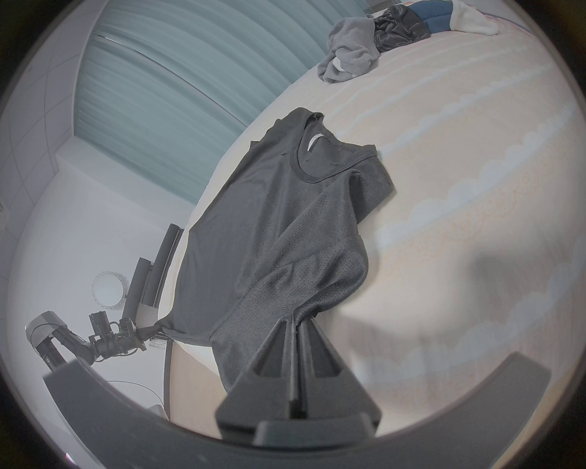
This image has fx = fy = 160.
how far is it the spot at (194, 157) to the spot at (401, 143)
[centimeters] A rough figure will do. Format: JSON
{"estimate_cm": 222}
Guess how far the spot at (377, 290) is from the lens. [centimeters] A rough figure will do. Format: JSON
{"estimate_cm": 8}
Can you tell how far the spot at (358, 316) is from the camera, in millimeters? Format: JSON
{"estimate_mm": 86}
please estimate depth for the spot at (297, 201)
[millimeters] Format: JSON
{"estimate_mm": 163}
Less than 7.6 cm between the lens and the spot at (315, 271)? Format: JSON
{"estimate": false}
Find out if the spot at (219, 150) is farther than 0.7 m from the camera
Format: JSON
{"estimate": true}
